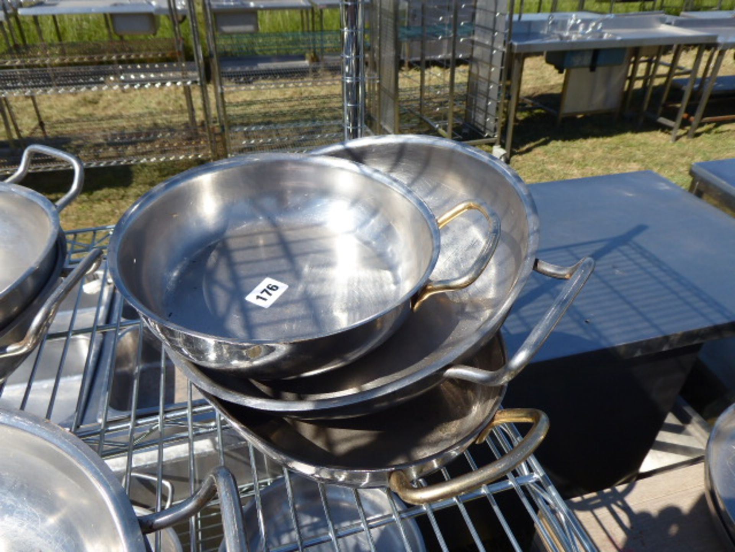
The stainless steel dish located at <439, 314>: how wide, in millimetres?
Roughly 354 mm.
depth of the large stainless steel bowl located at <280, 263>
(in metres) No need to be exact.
0.93 m from the camera.
